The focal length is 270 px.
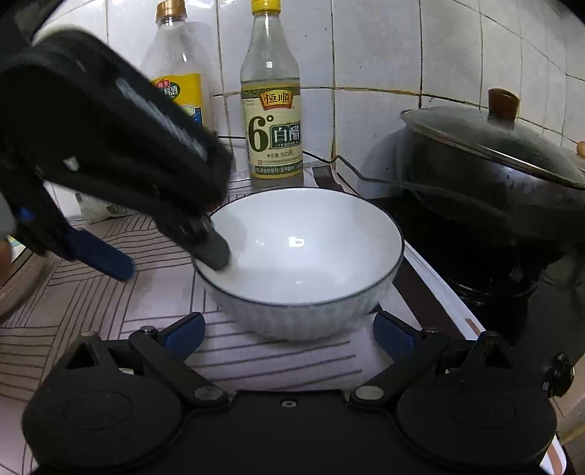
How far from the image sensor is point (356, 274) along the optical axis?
0.558 feet

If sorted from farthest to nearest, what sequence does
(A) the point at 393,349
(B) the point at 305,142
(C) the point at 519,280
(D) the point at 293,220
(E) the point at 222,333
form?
(B) the point at 305,142 > (C) the point at 519,280 > (D) the point at 293,220 > (E) the point at 222,333 > (A) the point at 393,349

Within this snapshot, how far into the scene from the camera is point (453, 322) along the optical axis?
0.532ft

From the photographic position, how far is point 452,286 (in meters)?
0.234

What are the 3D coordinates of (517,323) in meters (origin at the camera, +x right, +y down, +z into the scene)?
(0.240, 0.075, 0.204)

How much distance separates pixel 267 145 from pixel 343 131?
156 millimetres

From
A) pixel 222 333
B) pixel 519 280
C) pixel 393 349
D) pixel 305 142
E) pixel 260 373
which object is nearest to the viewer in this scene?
pixel 393 349

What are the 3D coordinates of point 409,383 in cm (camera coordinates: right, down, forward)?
(3.1, 3.4, 6.0)

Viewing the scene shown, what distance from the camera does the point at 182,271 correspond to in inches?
8.79

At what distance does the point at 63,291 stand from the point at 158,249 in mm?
117

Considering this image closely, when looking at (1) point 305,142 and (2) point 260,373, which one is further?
(1) point 305,142

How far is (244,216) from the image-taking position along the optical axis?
0.619ft

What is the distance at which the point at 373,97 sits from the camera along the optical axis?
345 mm

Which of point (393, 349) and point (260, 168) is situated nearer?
point (393, 349)

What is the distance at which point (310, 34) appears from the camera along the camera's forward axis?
27.8 cm

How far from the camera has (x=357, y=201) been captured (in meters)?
0.183

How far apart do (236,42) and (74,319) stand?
0.362 meters

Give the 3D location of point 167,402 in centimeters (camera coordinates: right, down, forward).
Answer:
(-2.7, 3.3, 4.9)

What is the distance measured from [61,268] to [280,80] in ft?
1.060

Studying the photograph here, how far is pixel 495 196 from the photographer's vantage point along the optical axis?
0.178 metres

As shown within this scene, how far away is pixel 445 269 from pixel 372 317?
0.122 meters

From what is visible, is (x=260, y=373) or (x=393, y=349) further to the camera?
(x=260, y=373)

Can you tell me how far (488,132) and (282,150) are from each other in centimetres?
22.2
